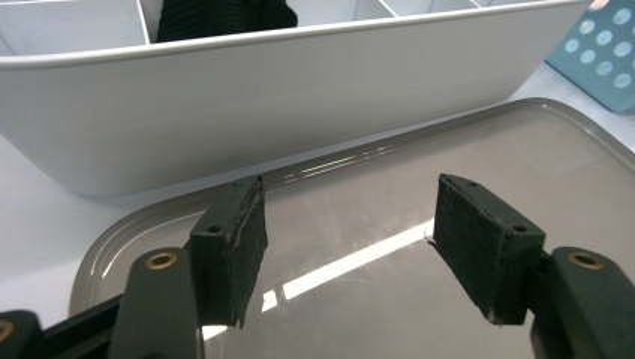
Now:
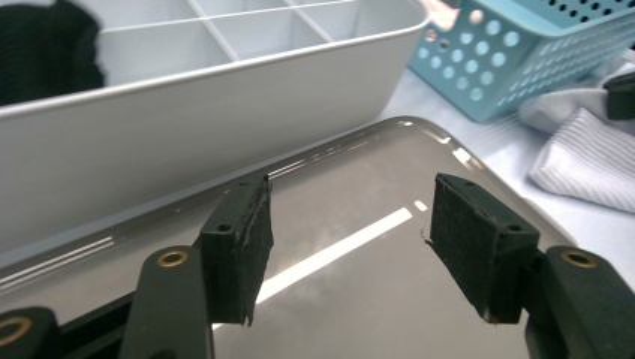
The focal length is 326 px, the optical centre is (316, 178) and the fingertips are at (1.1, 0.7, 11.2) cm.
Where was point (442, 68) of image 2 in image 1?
[580, 51]
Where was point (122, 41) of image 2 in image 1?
out of view
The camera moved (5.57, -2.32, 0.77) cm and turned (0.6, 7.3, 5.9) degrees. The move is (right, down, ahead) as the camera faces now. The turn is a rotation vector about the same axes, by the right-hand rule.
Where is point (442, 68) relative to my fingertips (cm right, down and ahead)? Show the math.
Match in image 1: (580, 51)
Lens distortion: small
Corrected for the turn = (580, 51) rotated by (-0.6, -7.3, -5.9) degrees = (504, 43)
Shift in x = 504 − 442 = 62 px
Pixels from centre = 504 − 316 = 188 px
Depth = (focal length × move right − pixels from centre × move ahead) ÷ shift = (326 × 5.57 − 188 × 0.77) ÷ 62 = (1815.82 − 144.76) ÷ 62 = 1671.06 ÷ 62 = 27.0 cm
Right of the camera ≈ 10.6 cm
Down from the camera ≈ -9.3 cm
From the fingertips = (right, down, depth) − fingertips = (10.6, -9.3, 27.0) − (1.1, 0.7, 11.2) = (9.5, -10.0, 15.8) cm
Between the fingers? no
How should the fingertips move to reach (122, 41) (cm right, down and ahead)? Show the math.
Match in image 1: out of view, so can't triangulate
Estimated depth ≈ 17.2 cm
Right of the camera ≈ -10.4 cm
Down from the camera ≈ -7.4 cm
From the fingertips = (right, down, depth) − fingertips = (-10.4, -7.4, 17.2) − (1.1, 0.7, 11.2) = (-11.5, -8.1, 6.0) cm
Between the fingers? no
